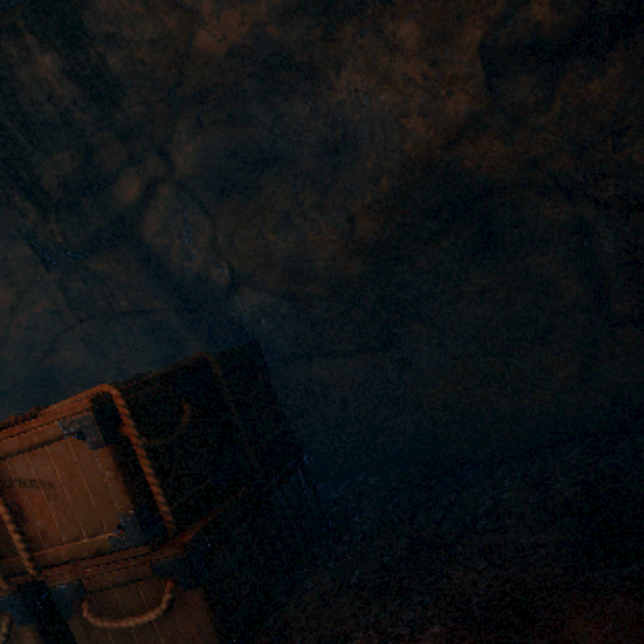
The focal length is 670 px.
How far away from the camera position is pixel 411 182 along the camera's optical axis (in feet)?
19.7

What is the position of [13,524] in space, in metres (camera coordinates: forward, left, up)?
(3.83, 1.79, -1.19)

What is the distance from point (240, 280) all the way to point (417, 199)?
7.79ft

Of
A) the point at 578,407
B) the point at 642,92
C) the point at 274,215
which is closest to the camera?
the point at 642,92

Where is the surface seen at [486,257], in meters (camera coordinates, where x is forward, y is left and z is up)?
(6.35, -1.56, 0.57)

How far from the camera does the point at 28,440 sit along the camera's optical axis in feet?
12.3

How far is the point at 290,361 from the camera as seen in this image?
7.92 metres

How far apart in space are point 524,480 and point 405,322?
2.31 metres

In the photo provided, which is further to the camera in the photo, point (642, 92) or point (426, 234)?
point (426, 234)

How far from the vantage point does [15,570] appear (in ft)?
12.9

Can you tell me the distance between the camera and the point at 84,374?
852 centimetres

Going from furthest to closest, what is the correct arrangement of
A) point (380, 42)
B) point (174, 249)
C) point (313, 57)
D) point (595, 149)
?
point (174, 249) > point (313, 57) > point (380, 42) > point (595, 149)

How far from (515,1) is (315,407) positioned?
13.9 ft

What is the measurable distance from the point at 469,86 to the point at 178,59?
2.83m

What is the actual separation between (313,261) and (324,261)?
125mm

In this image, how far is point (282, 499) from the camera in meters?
4.83

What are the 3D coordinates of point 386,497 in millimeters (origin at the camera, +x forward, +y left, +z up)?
(5801, -584, -1583)

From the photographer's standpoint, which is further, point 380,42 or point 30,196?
point 30,196

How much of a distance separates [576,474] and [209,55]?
16.2 feet

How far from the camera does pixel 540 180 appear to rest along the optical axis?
18.6ft

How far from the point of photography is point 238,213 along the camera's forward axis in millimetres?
7278

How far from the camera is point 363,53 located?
19.8ft

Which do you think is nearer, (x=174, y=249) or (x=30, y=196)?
(x=30, y=196)
